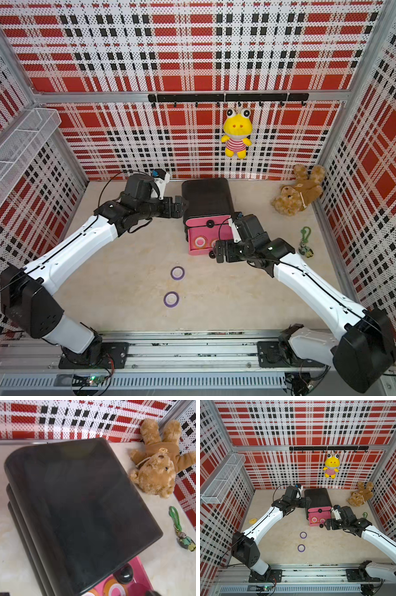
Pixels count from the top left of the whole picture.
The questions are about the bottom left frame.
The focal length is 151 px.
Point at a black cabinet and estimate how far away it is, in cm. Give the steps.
Location: (82, 512)
Opposite edges: (31, 445), (109, 575)
Apparent span = √((109 − 31)² + (575 − 445)²) = 152 px
Actual span ≈ 19.1 cm
Distance from the camera = focal length × actual span / apparent span = 151 × 19.1 / 152 = 19.0 cm
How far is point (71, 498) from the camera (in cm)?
20.5
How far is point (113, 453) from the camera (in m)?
0.273
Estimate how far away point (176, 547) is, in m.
0.499
